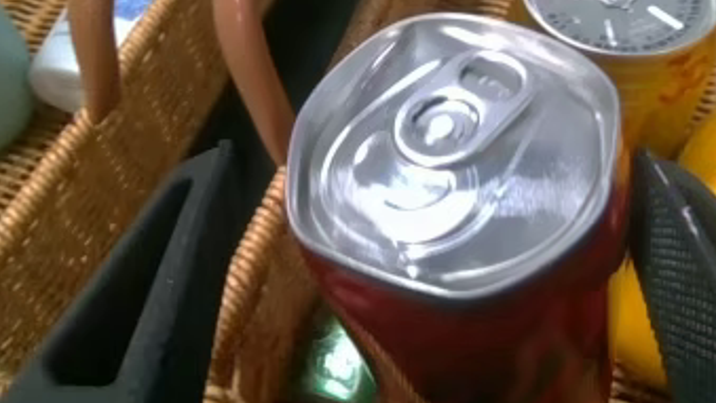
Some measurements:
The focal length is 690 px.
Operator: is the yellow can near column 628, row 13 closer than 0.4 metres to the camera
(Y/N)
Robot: Y
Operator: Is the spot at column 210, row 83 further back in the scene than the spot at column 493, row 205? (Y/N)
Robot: Y
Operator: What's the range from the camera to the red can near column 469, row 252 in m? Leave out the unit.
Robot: 0.093
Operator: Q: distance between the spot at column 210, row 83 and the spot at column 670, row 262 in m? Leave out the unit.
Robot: 0.247
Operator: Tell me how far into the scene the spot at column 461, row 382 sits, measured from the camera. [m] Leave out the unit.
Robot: 0.107
